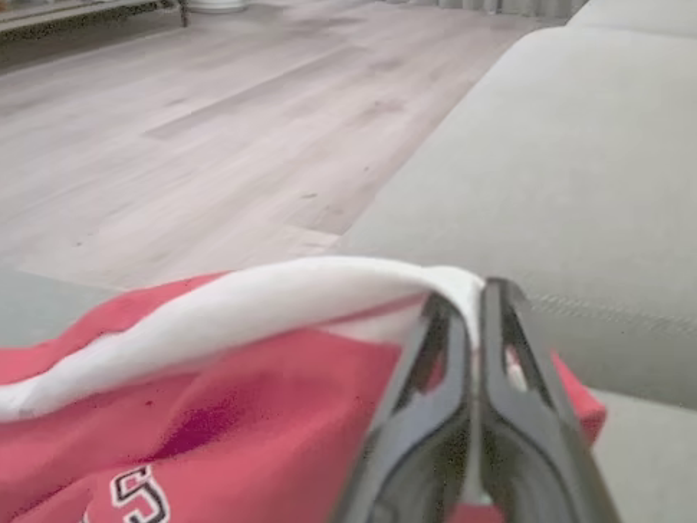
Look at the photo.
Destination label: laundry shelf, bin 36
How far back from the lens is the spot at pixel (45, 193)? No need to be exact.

1.6 m

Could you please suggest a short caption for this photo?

Gripper holding fabric beside a sofa

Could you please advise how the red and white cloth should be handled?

Keep a firm but gentle hold on its edge and lift it slowly so it doesn't snag or stretch.

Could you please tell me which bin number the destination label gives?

The label gives bin 36.

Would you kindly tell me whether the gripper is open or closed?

The gripper looks closed, with its jaws pinching the white edge of the fabric.

